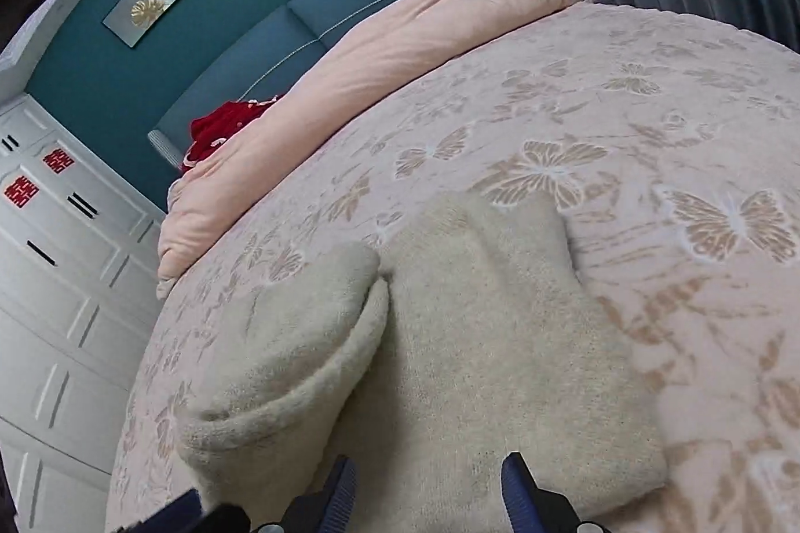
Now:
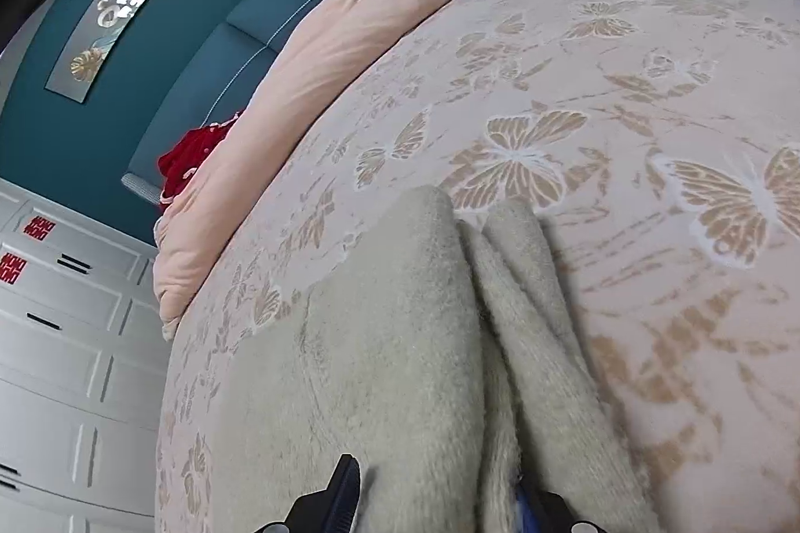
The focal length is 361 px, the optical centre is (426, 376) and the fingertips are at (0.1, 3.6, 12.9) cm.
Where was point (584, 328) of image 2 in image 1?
[590, 291]
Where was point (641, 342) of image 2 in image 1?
[634, 303]
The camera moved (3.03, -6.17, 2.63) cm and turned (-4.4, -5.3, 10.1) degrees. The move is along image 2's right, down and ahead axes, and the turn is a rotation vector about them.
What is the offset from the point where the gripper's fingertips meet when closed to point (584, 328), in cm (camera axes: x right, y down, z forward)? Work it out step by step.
In image 1: (590, 291)
Lens distortion: too large to triangulate
Estimated depth: about 15.7 cm
Right of the camera: about 7.4 cm
Down from the camera: about -2.2 cm
From the fingertips = (right, down, depth) - fingertips = (7.4, -2.2, 15.7) - (0.1, 3.6, 12.9) = (7.3, -5.8, 2.8) cm
Between the fingers? no
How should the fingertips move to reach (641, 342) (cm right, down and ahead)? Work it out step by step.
In image 1: (634, 303)
Lens distortion: too large to triangulate
Estimated depth: about 13.6 cm
Right of the camera: about 9.3 cm
Down from the camera: about -1.5 cm
From the fingertips = (right, down, depth) - fingertips = (9.3, -1.5, 13.6) - (0.1, 3.6, 12.9) = (9.2, -5.1, 0.7) cm
Between the fingers? no
